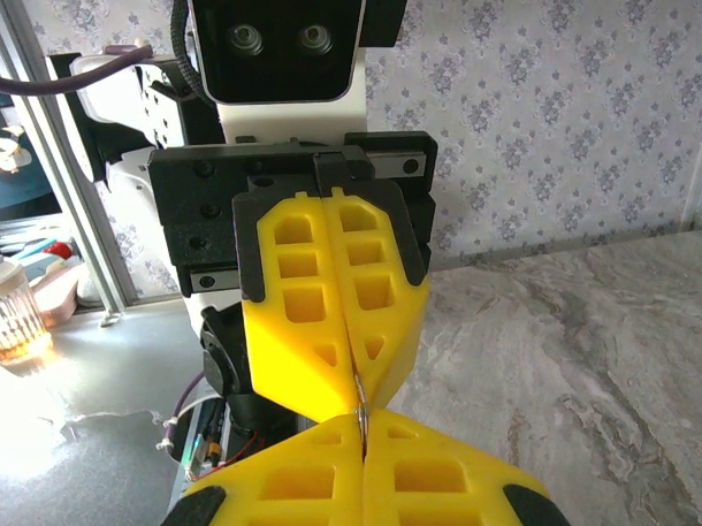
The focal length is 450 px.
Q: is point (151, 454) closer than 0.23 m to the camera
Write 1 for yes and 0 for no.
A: 0
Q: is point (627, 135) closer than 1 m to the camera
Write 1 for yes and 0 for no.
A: 1
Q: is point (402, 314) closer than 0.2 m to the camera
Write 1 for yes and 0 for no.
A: 1
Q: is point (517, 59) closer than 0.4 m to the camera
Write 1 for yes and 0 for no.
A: 0
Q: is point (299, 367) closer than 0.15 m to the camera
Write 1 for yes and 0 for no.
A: 1
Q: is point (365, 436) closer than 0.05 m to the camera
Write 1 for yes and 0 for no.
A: 0
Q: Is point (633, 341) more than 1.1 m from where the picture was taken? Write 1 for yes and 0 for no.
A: 0
